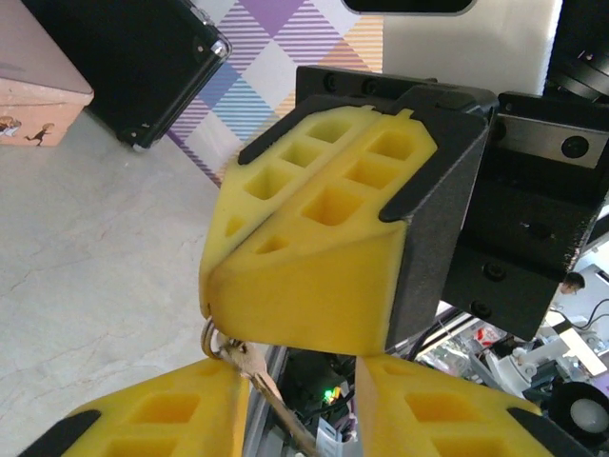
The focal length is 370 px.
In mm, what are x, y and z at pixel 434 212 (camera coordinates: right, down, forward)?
(27, -3, 76)

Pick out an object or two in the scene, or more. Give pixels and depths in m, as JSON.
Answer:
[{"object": "key", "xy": [249, 367], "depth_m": 0.086}]

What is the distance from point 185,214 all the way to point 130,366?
0.879ft

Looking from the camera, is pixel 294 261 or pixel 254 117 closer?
pixel 294 261

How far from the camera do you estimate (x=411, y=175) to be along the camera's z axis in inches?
3.01

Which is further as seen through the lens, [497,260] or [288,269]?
[497,260]

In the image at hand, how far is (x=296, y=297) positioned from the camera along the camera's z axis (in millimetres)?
71

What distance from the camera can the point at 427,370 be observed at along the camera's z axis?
0.077 meters

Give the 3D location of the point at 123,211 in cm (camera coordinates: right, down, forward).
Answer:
(-22.1, -2.2, 46.7)

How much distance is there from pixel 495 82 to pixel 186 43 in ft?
1.538

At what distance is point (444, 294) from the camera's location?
12.7 centimetres

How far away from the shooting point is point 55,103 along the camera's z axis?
1.289 feet

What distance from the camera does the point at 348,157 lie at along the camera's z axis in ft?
0.282

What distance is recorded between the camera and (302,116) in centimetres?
10.4

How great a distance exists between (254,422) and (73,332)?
0.207 m

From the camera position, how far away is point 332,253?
0.223ft

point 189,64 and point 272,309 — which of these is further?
point 189,64

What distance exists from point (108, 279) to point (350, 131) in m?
0.366
